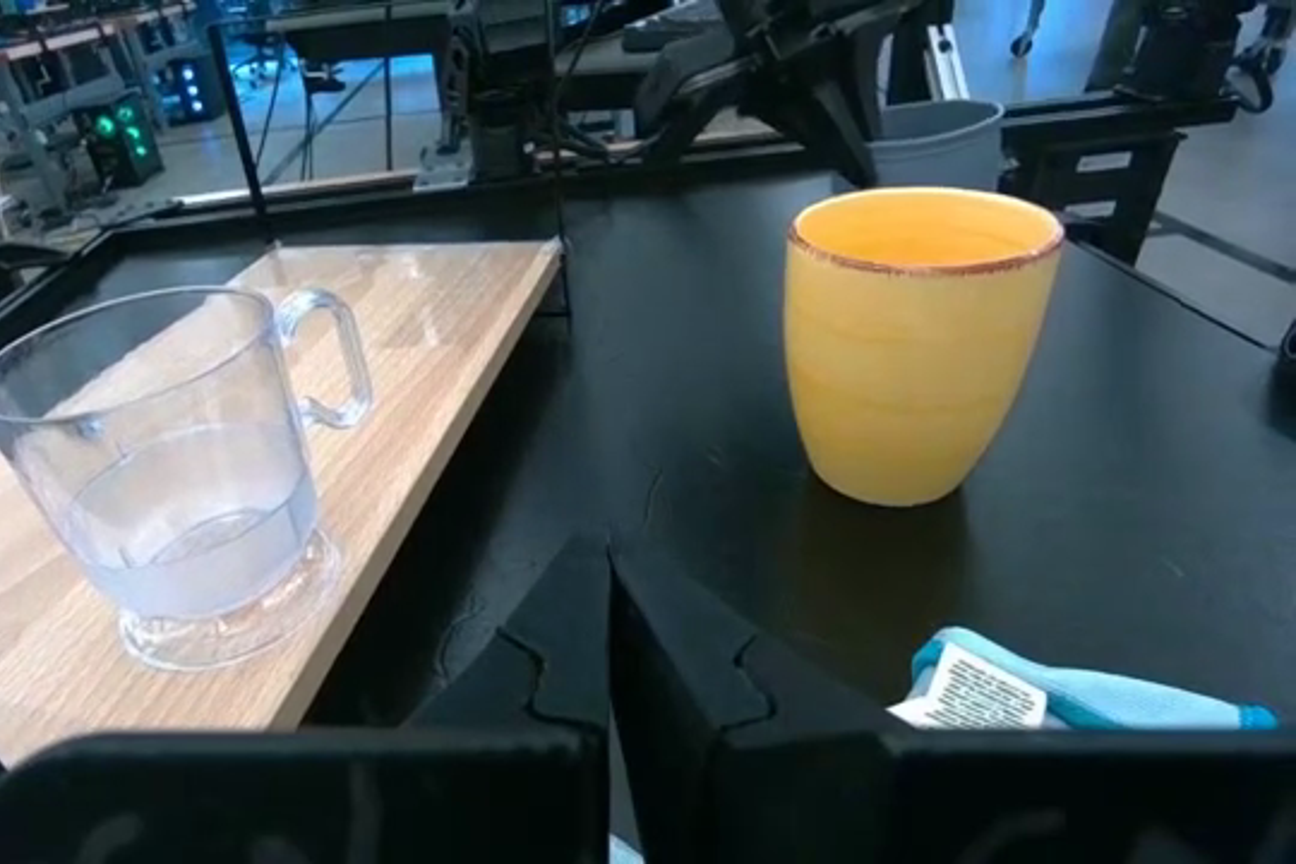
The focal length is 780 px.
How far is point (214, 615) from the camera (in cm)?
21.4
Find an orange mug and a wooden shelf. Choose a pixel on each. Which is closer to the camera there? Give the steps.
Orange mug: pixel (918, 339), depth: about 25.3 cm
Wooden shelf: pixel (435, 361), depth: about 37.2 cm
Compare the depths: 25.3 < 37.2
Closer to the camera: orange mug
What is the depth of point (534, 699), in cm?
6.2
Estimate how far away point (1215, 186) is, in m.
2.912
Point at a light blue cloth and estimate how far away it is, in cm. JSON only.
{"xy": [1069, 692], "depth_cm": 18.9}
